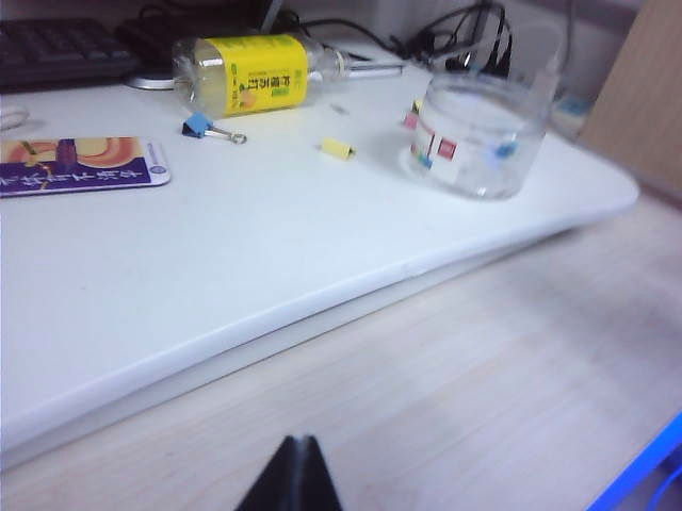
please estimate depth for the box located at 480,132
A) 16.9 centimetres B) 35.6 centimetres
B) 35.6 centimetres
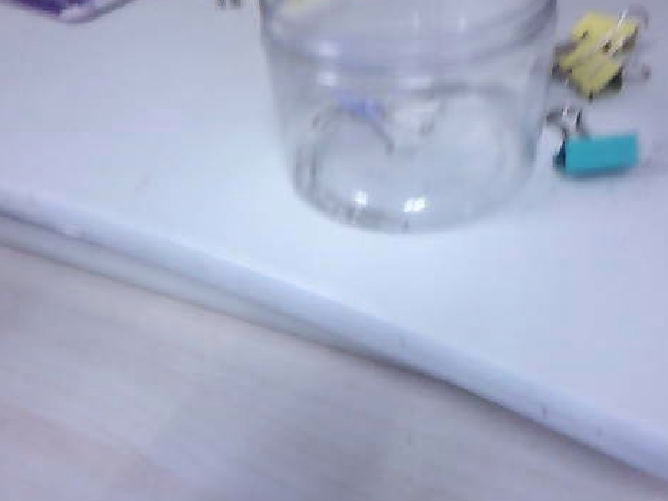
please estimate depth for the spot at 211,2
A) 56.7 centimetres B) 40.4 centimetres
B) 40.4 centimetres
